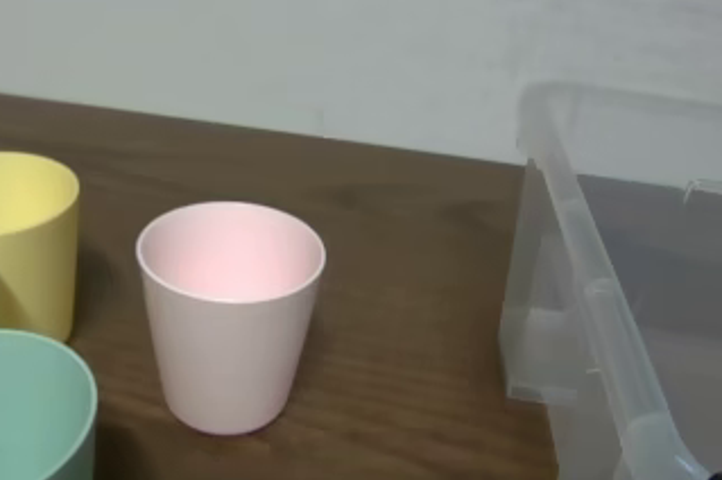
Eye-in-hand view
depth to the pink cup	343 millimetres
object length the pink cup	103 millimetres
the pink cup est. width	66 millimetres
